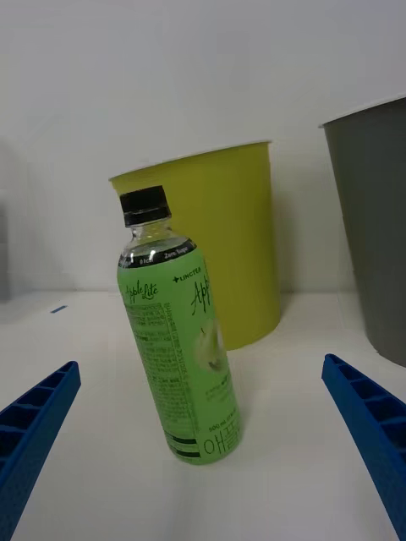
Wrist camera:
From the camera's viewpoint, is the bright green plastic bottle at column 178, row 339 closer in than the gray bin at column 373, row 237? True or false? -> True
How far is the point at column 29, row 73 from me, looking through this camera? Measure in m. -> Depth: 0.654 meters.
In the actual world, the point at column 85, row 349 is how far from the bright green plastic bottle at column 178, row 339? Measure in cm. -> I'd say 32.8 centimeters.
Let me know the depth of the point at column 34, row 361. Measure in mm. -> I'd estimate 497 millimeters.
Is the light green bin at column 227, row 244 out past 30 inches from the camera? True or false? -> False
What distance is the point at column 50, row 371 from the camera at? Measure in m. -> 0.453 meters or so.
